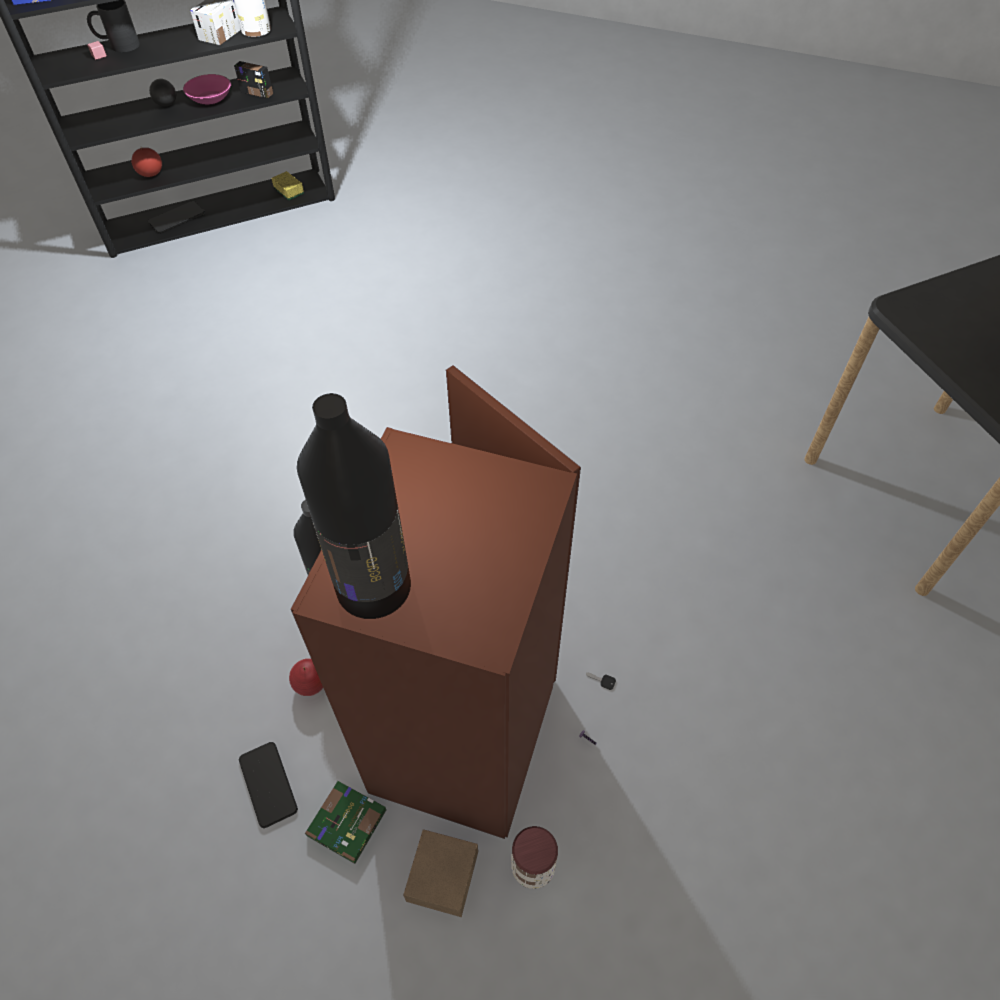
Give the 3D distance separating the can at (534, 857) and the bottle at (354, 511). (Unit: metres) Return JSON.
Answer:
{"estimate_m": 0.80}
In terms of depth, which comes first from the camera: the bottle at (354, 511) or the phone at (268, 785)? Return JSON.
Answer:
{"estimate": "bottle"}
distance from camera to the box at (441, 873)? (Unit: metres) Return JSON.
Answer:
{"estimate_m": 1.38}
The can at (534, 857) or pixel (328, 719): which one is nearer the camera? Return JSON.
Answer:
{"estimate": "can at (534, 857)"}
